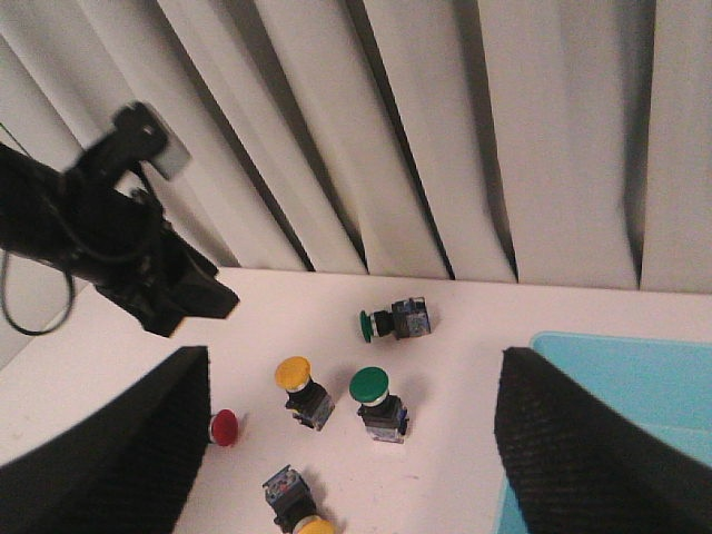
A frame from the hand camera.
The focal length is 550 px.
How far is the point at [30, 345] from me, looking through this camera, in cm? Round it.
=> The point at [30, 345] appears at a camera distance of 88 centimetres.
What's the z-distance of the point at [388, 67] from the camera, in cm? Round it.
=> From the viewpoint of this photo, the point at [388, 67] is 49 centimetres away.
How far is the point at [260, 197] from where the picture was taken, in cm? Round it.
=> The depth of the point at [260, 197] is 73 centimetres.
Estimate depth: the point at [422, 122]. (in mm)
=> Along the camera's viewing axis, the point at [422, 122] is 514 millimetres out.
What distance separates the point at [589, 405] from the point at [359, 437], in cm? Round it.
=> Measured in 3D, the distance from the point at [589, 405] to the point at [359, 437] is 49 centimetres.
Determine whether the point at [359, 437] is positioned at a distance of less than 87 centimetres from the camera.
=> Yes
